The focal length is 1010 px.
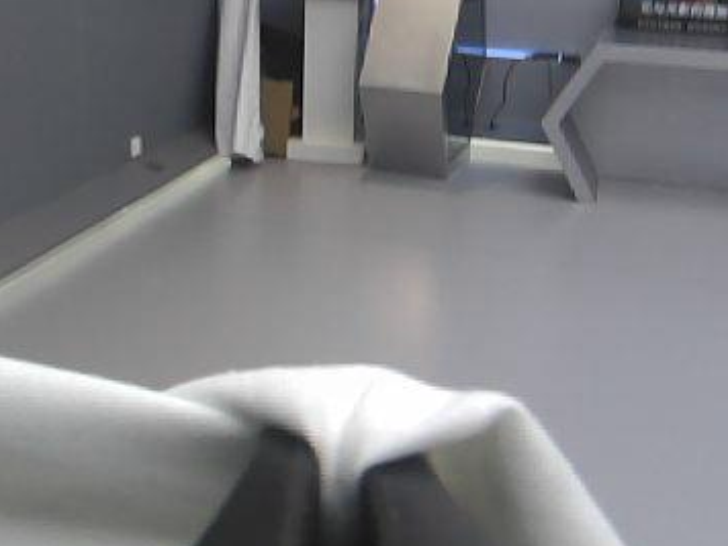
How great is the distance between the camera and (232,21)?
5415 millimetres

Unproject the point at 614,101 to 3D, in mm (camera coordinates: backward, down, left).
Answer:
(-5251, -888, -1288)

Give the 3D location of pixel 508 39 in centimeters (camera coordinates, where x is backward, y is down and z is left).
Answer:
(-574.8, -132.9, -81.9)

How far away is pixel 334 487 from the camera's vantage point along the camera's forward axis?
0.11 m

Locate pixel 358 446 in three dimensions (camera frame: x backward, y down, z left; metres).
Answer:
(-0.110, 0.019, 0.001)

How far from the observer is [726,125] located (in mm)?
5143

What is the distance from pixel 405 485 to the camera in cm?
10.2

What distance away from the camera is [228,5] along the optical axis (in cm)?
540.2

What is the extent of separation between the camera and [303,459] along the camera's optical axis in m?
0.11

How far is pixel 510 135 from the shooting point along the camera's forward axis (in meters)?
5.89

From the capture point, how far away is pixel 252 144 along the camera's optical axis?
5.44 metres

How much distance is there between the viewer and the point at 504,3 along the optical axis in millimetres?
5693
